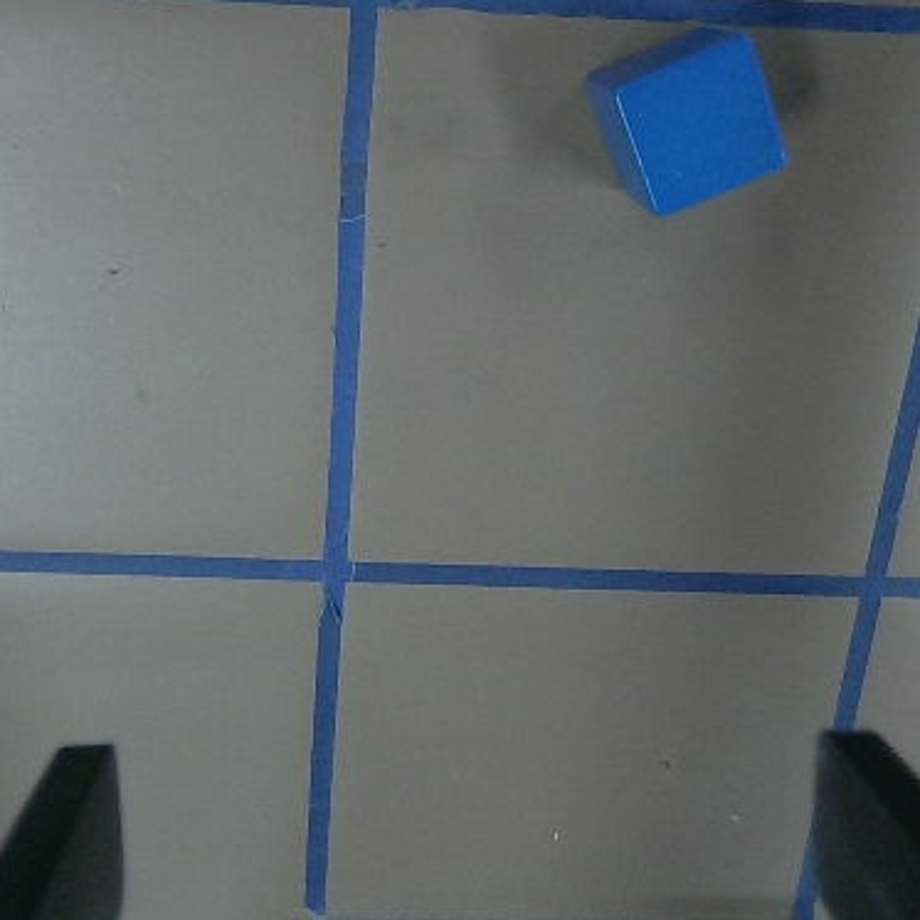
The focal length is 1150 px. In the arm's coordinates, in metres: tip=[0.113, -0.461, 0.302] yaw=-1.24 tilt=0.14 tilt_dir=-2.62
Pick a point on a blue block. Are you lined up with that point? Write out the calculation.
Blue block: at (684, 114)
Where the gripper would land: (384, 305)
Gap right in the image: about 0.100 m
Gap up in the image: about 0.076 m
Image right, in the arm's axes = (cos(yaw), sin(yaw)) = (cos(-1.24), sin(-1.24)) = (0.325, -0.946)
Image up, in the arm's axes = (-sin(yaw), cos(yaw)) = (0.946, 0.325)
Move = gap right * image right + gap up * image up = 0.100 * (0.325, -0.946) + 0.076 * (0.946, 0.325) = (0.104, -0.070) m
New position = tip + move = (0.113, -0.461) + (0.104, -0.070) = (0.217, -0.531) m
Length of the move = sqrt(0.104^2 + (-0.070)^2) = 0.125 m
Lined up (within 0.02 m)? 0.125 >= 0.02, so no
